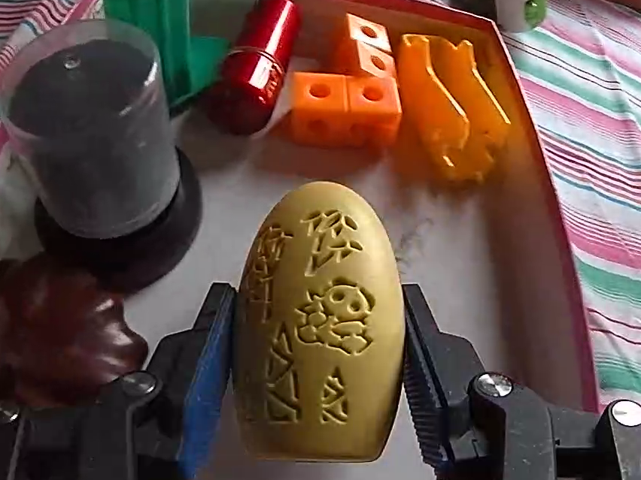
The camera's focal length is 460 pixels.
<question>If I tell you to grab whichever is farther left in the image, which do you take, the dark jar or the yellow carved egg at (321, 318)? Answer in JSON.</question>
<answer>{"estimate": "the dark jar"}</answer>
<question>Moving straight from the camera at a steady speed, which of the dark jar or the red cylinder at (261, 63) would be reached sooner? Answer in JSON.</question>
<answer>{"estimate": "the dark jar"}</answer>
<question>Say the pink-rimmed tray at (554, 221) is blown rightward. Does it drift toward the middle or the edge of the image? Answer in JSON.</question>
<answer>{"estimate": "the edge"}</answer>
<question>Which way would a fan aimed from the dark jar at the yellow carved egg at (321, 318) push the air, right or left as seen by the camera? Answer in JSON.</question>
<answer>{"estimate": "right"}</answer>
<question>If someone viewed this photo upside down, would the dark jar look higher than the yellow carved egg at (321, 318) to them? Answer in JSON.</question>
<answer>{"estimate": "no"}</answer>
